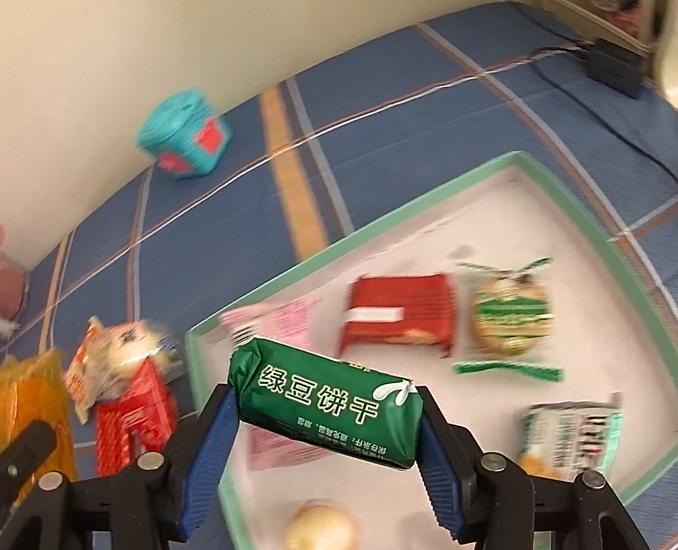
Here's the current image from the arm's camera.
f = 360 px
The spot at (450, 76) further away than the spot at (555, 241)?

Yep.

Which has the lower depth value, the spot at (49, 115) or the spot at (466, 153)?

The spot at (466, 153).

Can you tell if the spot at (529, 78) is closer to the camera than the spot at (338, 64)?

Yep.

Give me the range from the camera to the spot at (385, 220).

About 0.246 m.

